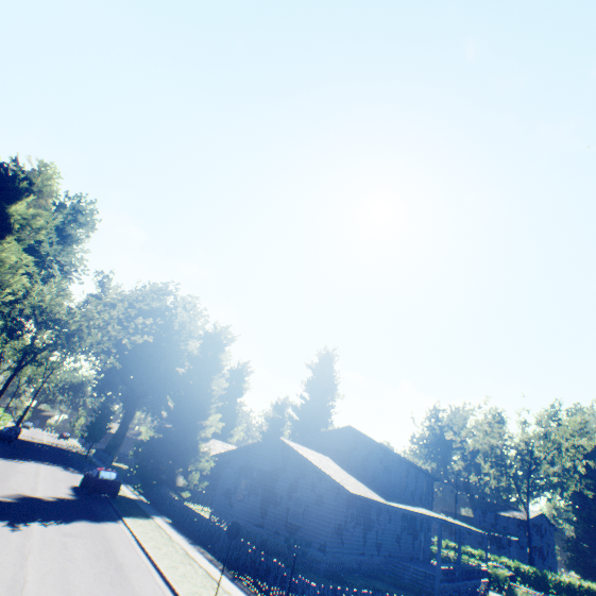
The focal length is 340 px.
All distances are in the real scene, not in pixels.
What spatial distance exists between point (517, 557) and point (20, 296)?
80.6 meters

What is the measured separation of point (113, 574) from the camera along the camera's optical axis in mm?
11935

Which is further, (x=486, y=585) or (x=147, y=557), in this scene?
(x=486, y=585)

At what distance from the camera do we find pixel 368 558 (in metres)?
23.7

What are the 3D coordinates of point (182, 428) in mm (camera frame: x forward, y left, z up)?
(29968, 9868, -11274)

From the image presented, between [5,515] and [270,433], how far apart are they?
156ft

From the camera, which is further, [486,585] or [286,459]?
[486,585]

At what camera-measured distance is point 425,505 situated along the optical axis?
3370cm

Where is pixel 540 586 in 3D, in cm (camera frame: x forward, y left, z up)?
(4241, -3026, -3603)

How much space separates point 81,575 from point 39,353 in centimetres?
2610

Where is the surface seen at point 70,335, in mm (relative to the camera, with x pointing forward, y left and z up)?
(31150, 20166, -3350)

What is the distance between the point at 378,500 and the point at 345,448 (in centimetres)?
987

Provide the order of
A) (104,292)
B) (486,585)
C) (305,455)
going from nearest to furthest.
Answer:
(305,455) → (486,585) → (104,292)

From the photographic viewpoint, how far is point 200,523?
65.5 feet

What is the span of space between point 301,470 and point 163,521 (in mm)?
9146

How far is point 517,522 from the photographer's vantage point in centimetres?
6286

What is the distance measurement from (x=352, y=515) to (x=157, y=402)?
46826mm

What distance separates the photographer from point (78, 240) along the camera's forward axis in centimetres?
4091

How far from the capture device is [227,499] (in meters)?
25.8

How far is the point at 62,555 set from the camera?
1239 centimetres

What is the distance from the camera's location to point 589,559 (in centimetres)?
6596

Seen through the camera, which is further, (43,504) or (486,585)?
(486,585)

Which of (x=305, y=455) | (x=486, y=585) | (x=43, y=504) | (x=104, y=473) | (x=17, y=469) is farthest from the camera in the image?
(x=486, y=585)
